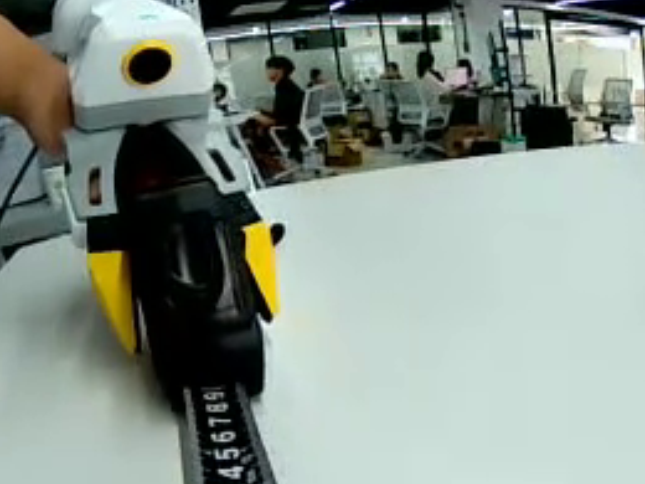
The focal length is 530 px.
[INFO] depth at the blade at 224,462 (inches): 6
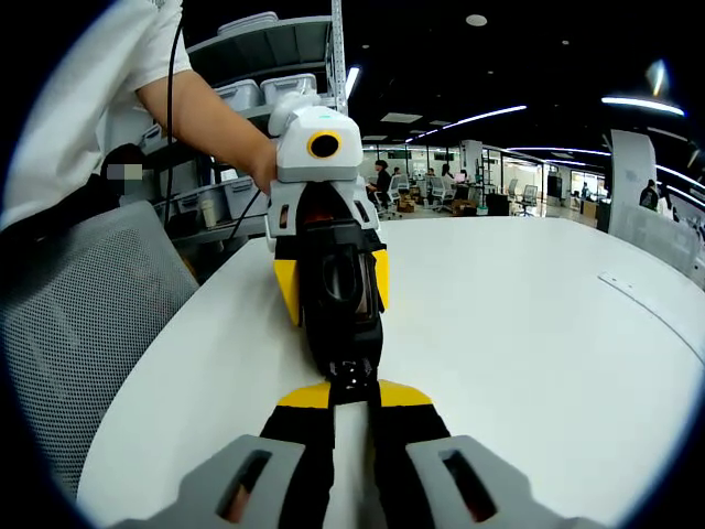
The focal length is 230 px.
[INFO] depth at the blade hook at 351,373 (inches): 5
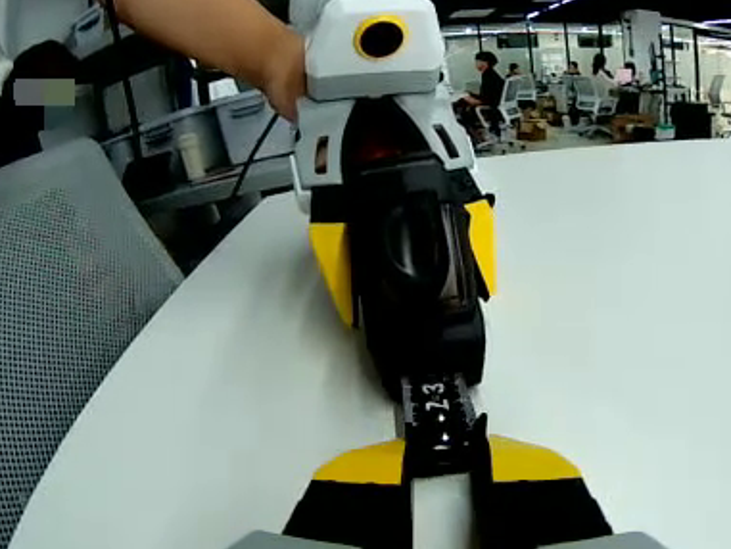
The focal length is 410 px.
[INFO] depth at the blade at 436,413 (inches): 5
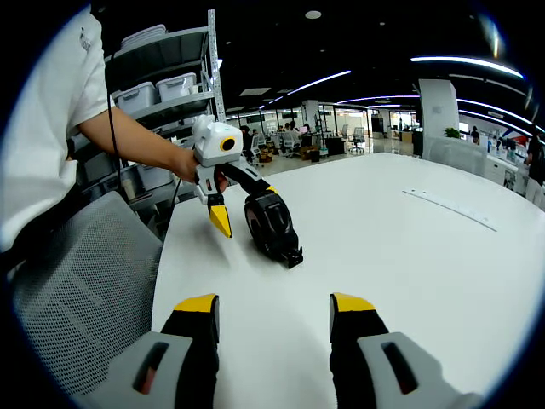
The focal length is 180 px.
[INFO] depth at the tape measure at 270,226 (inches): 9
